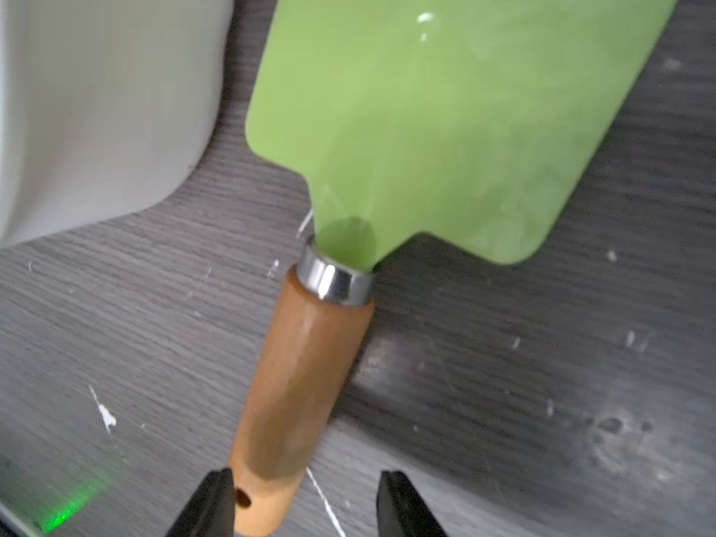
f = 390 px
How far do the arm's fingertips sit from the brown handle near <315, 335>?
0.037 meters
